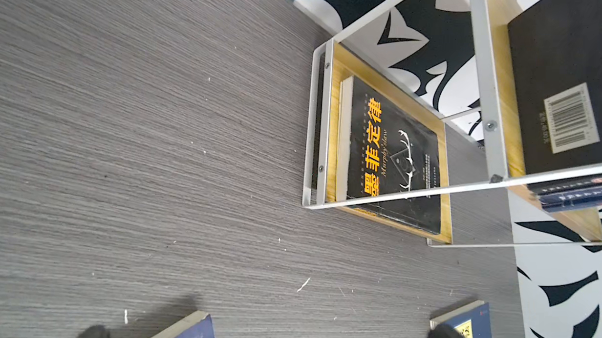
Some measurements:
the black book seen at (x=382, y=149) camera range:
41.2 cm.
